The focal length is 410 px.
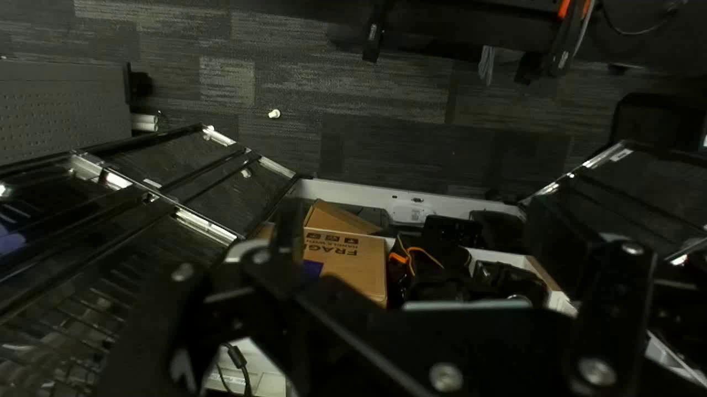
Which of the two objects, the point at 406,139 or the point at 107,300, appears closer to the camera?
the point at 107,300

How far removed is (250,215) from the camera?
3.287ft

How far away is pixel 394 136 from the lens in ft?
5.50

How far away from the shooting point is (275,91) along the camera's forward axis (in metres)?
1.69

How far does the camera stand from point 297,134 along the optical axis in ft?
5.63

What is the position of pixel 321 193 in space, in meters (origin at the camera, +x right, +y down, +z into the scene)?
(-0.118, -0.022, 1.452)

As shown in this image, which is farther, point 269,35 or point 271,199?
point 269,35

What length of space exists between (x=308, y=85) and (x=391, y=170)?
493mm

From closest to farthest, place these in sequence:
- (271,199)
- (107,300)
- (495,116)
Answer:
(107,300) → (271,199) → (495,116)

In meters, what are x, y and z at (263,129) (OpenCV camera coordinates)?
(-0.388, -0.302, 1.728)

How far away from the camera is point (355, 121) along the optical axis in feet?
5.51

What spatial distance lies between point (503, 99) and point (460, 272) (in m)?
0.94

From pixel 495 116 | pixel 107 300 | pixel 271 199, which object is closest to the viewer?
pixel 107 300

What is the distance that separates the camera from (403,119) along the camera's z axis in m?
1.66

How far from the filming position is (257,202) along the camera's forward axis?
1.09 metres

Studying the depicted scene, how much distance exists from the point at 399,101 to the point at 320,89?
12.97 inches

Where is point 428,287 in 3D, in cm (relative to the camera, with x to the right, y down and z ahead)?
(16.0, 19.1, 88.1)

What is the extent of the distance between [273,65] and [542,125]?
3.650ft

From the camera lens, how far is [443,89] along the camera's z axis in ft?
5.30

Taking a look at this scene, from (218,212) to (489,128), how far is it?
114.8 centimetres

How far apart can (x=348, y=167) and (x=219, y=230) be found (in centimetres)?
91.8

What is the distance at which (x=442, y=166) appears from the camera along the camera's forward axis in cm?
168.7

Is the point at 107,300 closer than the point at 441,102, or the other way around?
the point at 107,300
